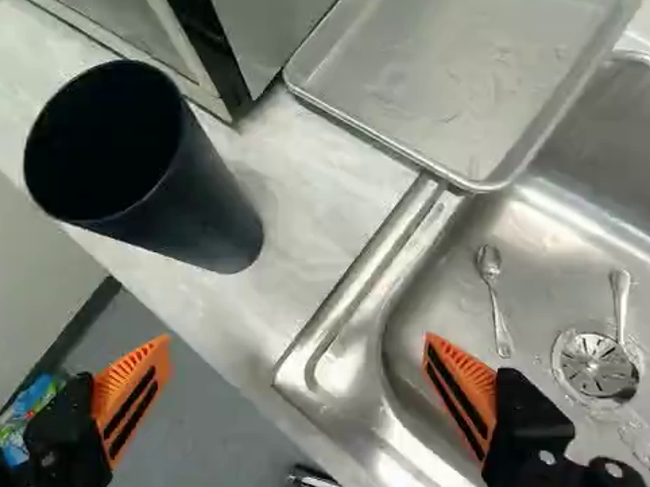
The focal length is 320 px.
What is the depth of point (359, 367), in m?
0.28
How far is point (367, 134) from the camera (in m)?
0.30
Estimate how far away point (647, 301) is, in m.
0.43
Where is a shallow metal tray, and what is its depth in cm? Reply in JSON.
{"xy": [468, 35], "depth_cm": 32.1}
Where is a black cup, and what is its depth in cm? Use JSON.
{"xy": [122, 163], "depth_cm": 21.2}
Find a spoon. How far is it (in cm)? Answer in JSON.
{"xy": [487, 255], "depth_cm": 46.7}
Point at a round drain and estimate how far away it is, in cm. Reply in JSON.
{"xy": [595, 368], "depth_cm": 43.2}
